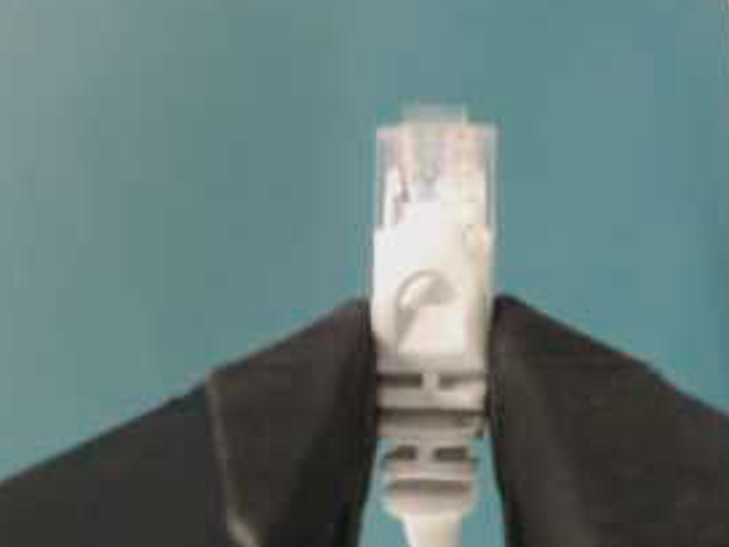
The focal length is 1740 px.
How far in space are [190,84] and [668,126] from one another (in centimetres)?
6.4

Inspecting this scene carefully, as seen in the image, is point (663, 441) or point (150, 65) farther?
point (150, 65)

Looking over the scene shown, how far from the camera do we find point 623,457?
0.101m

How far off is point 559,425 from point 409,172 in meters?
0.050

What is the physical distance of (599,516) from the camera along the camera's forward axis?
0.091 meters

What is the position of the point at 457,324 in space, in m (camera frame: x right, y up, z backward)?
(0.008, -0.004, -0.150)

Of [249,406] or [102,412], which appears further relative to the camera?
[102,412]

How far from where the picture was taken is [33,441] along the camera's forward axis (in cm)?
23.4

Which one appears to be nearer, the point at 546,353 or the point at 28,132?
the point at 546,353

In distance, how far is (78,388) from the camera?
0.233 m

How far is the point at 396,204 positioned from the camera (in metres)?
0.153

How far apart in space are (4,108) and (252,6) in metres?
0.036

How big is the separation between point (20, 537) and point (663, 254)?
0.150 meters

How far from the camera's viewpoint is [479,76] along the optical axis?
0.755 feet

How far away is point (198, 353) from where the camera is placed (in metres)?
0.232

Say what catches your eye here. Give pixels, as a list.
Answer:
- cable [431, 326]

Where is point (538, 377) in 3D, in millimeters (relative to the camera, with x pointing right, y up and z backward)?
(12, -7, -122)

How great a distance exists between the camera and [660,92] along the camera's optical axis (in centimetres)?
22.7
